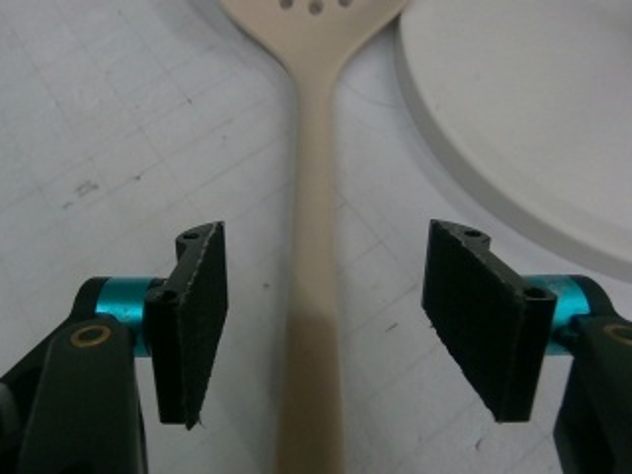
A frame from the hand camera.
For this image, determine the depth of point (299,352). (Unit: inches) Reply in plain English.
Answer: The image puts point (299,352) at a depth of 5.4 inches.
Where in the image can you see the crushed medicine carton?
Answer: I'd need a view that shows the crushed medicine carton, and this one doesn't.
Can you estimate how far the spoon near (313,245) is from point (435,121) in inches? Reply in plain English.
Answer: Measured point to point, point (435,121) and the spoon near (313,245) are 2.6 inches apart.
